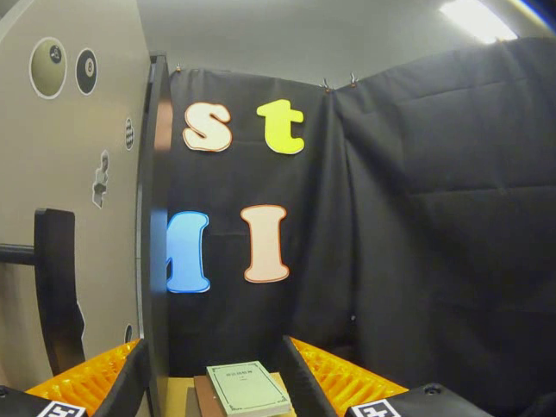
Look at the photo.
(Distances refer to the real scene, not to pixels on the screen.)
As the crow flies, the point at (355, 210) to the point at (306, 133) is 38 cm.
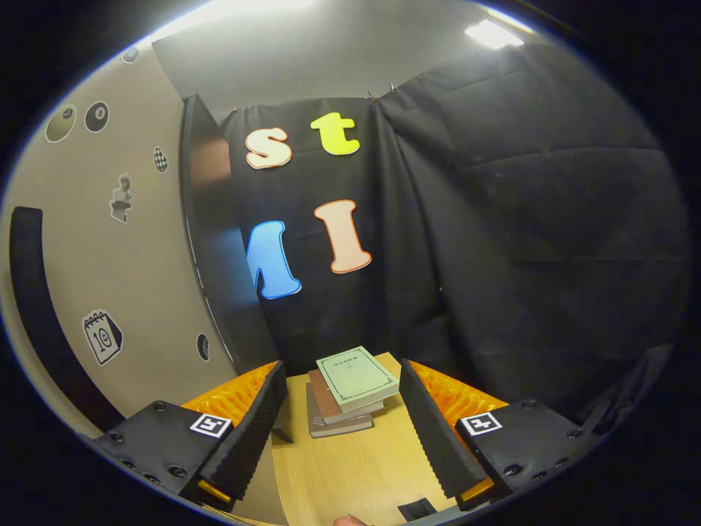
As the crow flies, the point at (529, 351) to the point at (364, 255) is 68 cm.
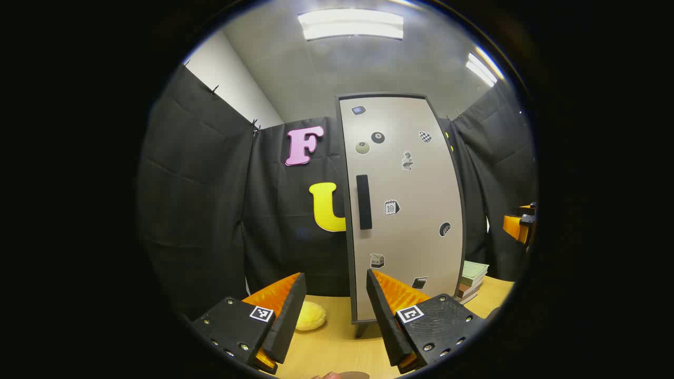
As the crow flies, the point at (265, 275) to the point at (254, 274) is 10 cm.
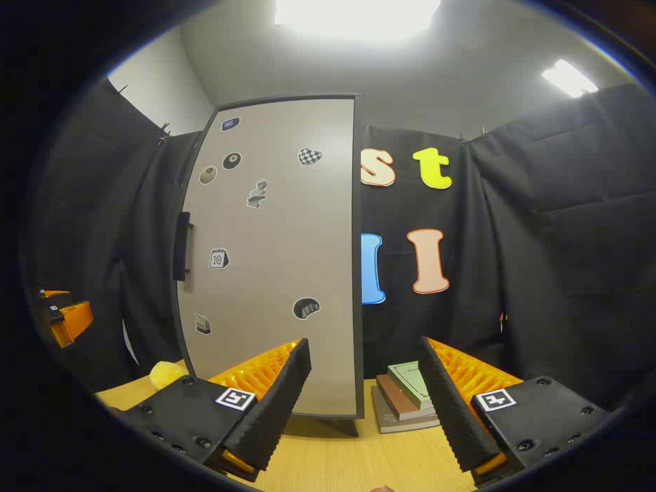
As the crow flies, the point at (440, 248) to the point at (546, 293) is 50 cm.
